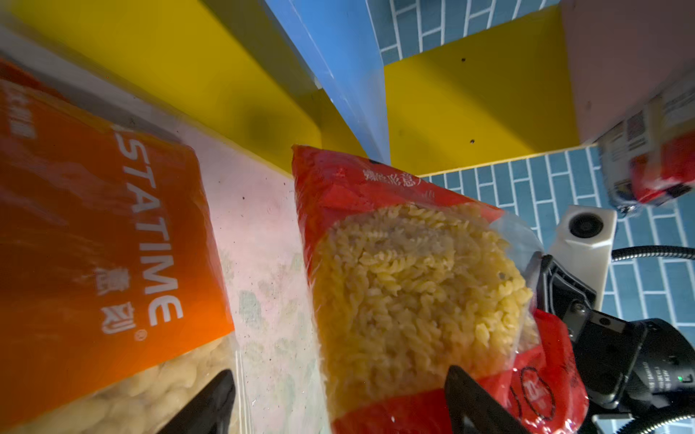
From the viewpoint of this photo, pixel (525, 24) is 0.362m away.
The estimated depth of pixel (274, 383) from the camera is 0.304m.
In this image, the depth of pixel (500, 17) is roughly 0.447m.
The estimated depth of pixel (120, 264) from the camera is 0.111m.
